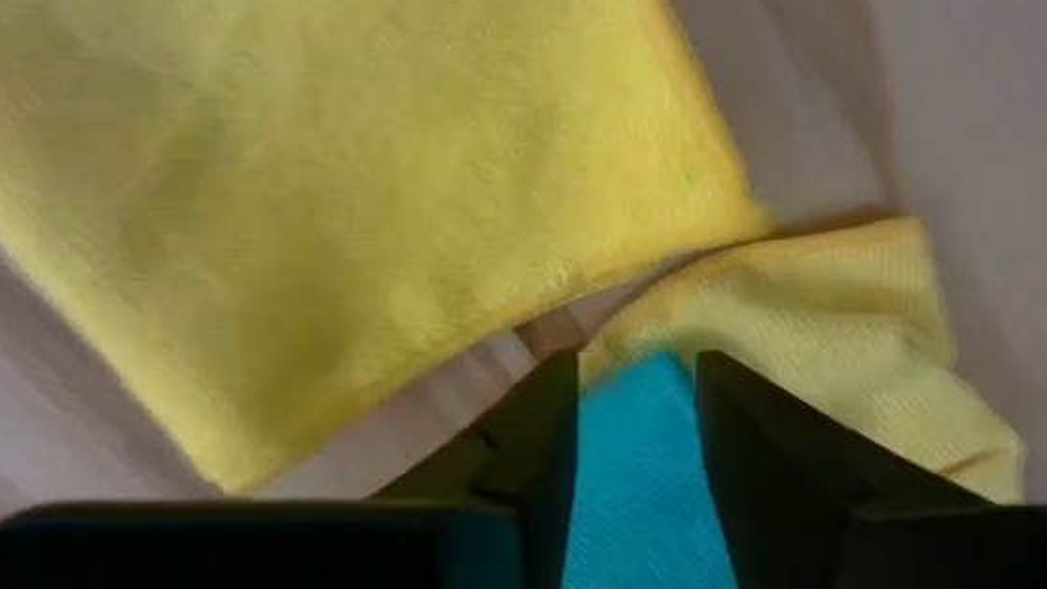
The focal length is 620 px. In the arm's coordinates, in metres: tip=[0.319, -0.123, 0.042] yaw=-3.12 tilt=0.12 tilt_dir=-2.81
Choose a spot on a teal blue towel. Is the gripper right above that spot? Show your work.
Teal blue towel: pixel (648, 561)
Going straight down, the gripper lands at: (606, 283)
Error right in the image ≈ 0.008 m
Error up in the image ≈ -0.071 m
Image right, in the arm's axes = (cos(yaw), sin(yaw)) = (cos(-3.12), sin(-3.12)) = (-1.000, -0.022)
Image up, in the arm's axes = (-sin(yaw), cos(yaw)) = (0.022, -1.000)
Move = error right · image right + error up · image up = 0.008 · (-1.000, -0.022) + (-0.071) · (0.022, -1.000) = (-0.010, 0.071) m
Goal = tip + move = (0.319, -0.123) + (-0.010, 0.071) = (0.309, -0.052) m
Distance to move = √((-0.010)² + 0.071²) = 0.072 m
Lined up (within 0.02 m)? 0.072 ≥ 0.02, so no
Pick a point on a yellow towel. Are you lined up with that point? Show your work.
Yellow towel: pixel (353, 135)
Going straight down, the gripper lands at: (606, 283)
Error right in the image ≈ -0.059 m
Error up in the image ≈ 0.039 m
Image right, in the arm's axes = (cos(yaw), sin(yaw)) = (cos(-3.12), sin(-3.12)) = (-1.000, -0.022)
Image up, in the arm's axes = (-sin(yaw), cos(yaw)) = (0.022, -1.000)
Move = error right · image right + error up · image up = -0.059 · (-1.000, -0.022) + 0.039 · (0.022, -1.000) = (0.060, -0.038) m
Goal = tip + move = (0.319, -0.123) + (0.060, -0.038) = (0.379, -0.161) m
Distance to move = √(0.060² + (-0.038)²) = 0.071 m
Lined up (within 0.02 m)? 0.071 ≥ 0.02, so no
